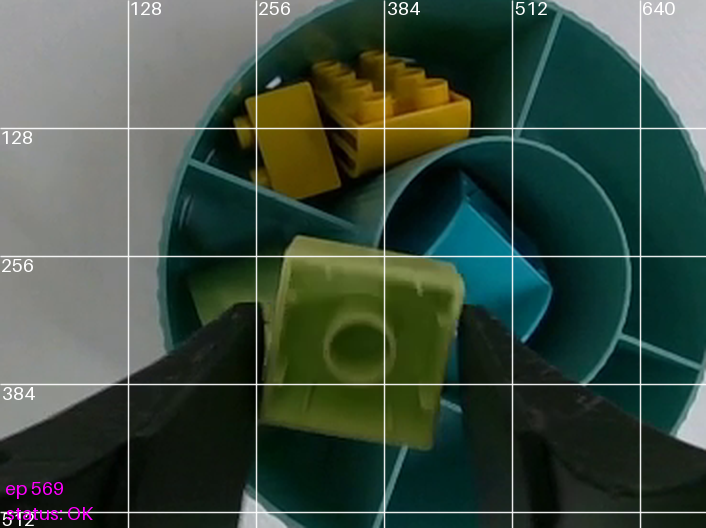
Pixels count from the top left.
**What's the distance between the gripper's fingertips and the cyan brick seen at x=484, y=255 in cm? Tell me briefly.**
It measures 4.3 centimetres.

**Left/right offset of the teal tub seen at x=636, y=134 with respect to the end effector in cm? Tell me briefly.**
Estimate: 7.9 centimetres right.

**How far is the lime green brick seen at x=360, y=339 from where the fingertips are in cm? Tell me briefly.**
roughly 1.3 centimetres

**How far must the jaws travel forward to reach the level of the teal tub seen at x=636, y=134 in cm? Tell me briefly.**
Roughly 7.7 centimetres ahead of the tips.

